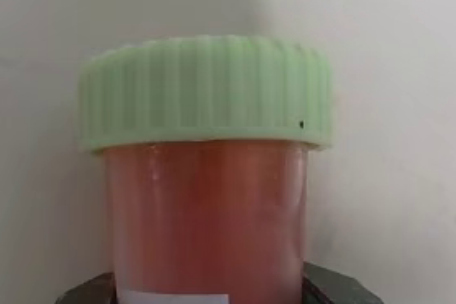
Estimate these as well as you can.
Could you tell me the width of the green cap (centimeters)?
1.2
I'm curious how long the green cap is. [centimeters]
3.1
